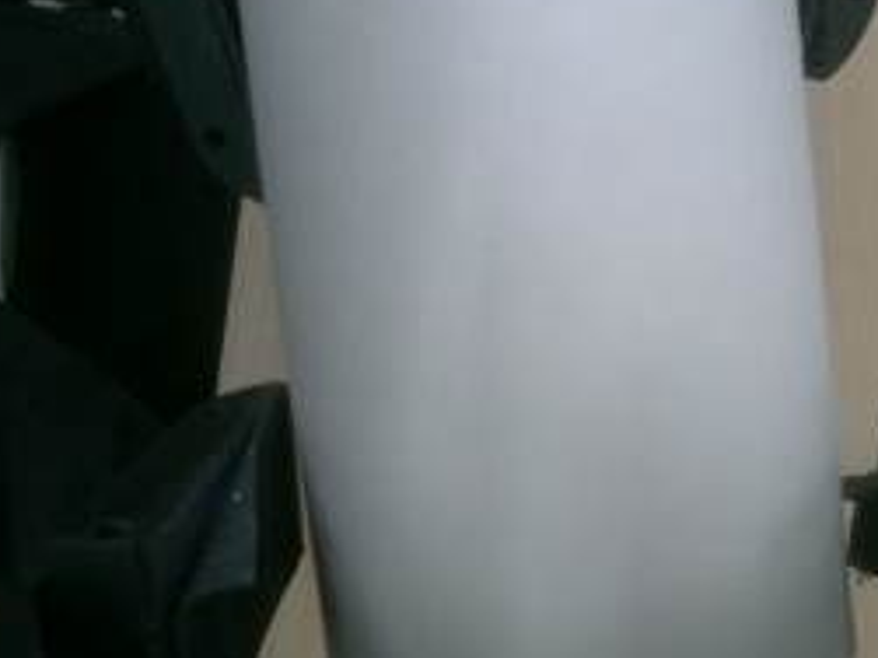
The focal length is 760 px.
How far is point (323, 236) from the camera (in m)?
0.071
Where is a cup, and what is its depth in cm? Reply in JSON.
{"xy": [547, 386], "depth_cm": 6.5}
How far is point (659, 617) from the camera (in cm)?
6.7
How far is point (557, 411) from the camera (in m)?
0.065
